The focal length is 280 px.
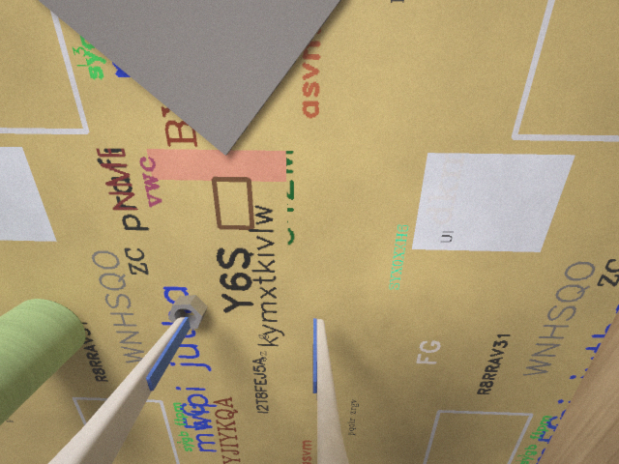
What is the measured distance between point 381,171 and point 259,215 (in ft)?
0.156

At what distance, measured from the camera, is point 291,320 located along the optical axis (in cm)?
12.6

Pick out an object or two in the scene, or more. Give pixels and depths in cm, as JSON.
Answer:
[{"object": "nut", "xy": [191, 304], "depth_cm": 11.7}]

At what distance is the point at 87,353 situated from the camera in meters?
0.138

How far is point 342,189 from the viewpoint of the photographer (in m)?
0.103

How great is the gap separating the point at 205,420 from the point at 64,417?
0.079m

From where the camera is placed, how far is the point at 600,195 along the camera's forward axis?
3.98 inches

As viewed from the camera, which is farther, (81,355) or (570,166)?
(81,355)

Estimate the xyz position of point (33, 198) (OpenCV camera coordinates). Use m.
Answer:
(-0.105, -0.013, 0.108)

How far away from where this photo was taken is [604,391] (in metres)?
0.138

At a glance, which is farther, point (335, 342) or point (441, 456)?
point (441, 456)

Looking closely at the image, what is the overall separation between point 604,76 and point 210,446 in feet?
0.783

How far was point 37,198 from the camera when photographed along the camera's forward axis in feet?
0.354

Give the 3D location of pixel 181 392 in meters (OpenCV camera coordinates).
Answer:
(-0.066, 0.084, 0.146)

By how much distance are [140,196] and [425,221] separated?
0.108 metres

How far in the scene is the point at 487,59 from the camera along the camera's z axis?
0.086 m

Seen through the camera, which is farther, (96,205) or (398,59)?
(96,205)

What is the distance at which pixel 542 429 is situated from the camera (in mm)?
149
